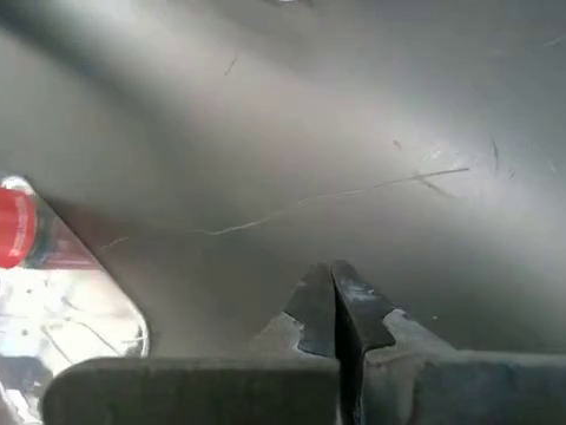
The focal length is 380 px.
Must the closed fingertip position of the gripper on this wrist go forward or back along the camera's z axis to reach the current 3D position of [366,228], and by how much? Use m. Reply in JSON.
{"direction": "forward", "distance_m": 0.092}

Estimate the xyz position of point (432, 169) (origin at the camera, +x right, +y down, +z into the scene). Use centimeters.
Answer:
(7.4, -2.1, 19.0)

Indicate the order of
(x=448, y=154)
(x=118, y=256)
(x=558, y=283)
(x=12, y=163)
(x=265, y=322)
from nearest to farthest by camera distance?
1. (x=558, y=283)
2. (x=448, y=154)
3. (x=265, y=322)
4. (x=118, y=256)
5. (x=12, y=163)

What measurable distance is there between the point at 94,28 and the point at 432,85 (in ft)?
0.94

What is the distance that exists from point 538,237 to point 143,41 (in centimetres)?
29.5

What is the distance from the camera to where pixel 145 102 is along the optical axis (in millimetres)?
287

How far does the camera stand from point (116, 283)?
0.899ft

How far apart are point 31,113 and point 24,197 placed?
96mm

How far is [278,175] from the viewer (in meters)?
0.23

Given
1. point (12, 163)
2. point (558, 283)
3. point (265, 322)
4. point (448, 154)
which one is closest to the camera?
point (558, 283)

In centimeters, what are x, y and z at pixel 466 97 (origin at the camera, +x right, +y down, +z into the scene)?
(9.0, -5.7, 18.7)

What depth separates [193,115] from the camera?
264 mm

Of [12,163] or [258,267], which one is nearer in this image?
[258,267]

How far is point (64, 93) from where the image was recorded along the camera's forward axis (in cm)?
33.4

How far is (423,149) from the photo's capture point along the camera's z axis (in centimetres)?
19.3

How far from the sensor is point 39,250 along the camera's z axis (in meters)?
0.30

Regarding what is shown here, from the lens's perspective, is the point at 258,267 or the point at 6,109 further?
the point at 6,109

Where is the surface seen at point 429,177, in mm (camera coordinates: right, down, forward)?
(73, -17, 190)

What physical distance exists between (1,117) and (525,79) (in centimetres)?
43.8

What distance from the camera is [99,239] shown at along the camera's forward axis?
0.946 feet

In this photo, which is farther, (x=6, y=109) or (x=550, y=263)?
(x=6, y=109)

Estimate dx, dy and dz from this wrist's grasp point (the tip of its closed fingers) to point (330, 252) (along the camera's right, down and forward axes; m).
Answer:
(0.015, 0.002, 0.098)

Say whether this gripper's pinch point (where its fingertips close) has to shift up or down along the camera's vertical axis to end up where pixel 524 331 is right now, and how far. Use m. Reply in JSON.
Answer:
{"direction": "down", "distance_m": 0.032}

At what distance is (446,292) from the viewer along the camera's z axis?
0.587 ft

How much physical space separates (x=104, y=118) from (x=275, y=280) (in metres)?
0.20

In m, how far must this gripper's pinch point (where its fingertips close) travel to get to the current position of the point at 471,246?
0.10
